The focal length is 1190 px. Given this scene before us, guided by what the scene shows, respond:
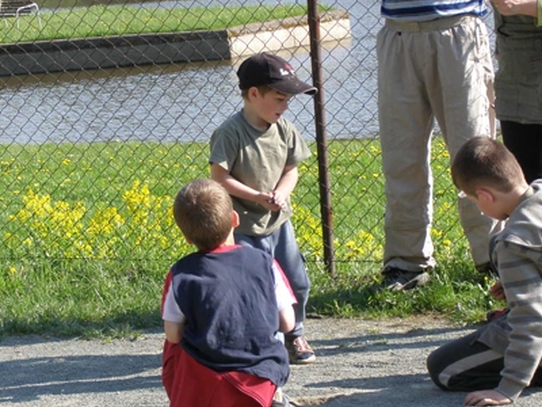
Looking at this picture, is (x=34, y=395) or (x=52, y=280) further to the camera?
(x=52, y=280)

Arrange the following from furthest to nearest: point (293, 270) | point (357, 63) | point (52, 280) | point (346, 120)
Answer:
point (357, 63)
point (346, 120)
point (52, 280)
point (293, 270)

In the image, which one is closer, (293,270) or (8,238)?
(293,270)

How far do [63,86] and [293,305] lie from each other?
16959 mm

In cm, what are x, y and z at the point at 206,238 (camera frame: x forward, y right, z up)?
(397, -21, -11)

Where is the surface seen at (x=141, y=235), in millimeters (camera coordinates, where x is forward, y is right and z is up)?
(6781, -739, -182)

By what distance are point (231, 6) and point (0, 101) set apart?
10928mm

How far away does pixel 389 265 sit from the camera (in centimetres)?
552

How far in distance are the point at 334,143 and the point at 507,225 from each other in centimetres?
822

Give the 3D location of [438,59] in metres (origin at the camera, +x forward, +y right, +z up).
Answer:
(5.05, 0.71, 0.61)

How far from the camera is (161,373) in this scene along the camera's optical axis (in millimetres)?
4472

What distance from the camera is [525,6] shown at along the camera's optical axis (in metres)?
4.43

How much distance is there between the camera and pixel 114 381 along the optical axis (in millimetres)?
4781

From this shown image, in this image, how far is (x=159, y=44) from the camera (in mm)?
23962

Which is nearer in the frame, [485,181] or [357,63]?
[485,181]

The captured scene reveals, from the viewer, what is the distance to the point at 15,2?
33533 mm

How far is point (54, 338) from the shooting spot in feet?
17.8

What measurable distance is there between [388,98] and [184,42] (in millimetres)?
18606

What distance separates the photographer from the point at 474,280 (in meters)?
5.53

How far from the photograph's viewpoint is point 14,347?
5.32 m

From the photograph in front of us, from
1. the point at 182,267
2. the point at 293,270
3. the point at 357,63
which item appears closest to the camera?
the point at 182,267

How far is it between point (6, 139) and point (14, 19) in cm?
1627

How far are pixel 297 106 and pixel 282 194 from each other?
9.30 metres
